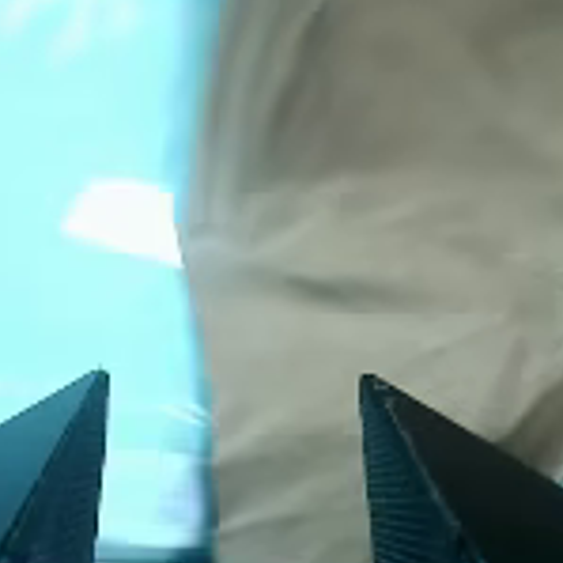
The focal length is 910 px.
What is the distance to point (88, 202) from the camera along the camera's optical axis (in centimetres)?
21.3

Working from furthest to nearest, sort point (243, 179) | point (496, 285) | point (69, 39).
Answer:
point (496, 285), point (243, 179), point (69, 39)

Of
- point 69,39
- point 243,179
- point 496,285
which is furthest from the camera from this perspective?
point 496,285

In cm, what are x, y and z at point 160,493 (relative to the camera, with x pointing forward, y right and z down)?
(30.4, -4.0, 7.1)

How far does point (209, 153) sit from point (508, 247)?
0.339 ft

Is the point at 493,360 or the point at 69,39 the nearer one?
the point at 69,39

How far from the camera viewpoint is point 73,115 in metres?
0.196

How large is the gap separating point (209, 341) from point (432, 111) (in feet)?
0.295

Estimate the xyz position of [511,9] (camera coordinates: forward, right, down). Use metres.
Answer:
(0.211, 0.053, -0.063)

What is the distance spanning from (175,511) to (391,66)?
17.8cm

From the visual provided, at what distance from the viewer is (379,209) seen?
24.2cm

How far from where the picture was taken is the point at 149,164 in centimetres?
21.1

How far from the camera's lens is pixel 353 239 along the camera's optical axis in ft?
0.812

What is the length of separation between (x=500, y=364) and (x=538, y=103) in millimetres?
110

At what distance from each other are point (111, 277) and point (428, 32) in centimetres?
9.8

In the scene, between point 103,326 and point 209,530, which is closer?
point 103,326

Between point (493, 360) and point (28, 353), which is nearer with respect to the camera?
point (28, 353)

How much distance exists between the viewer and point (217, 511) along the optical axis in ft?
1.058

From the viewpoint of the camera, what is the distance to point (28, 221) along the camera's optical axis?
21.2 cm

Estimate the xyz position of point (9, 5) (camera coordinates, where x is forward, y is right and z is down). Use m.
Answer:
(0.177, -0.054, -0.055)

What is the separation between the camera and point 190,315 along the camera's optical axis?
250mm

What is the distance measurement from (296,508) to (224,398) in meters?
0.079

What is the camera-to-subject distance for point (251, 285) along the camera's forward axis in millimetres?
248
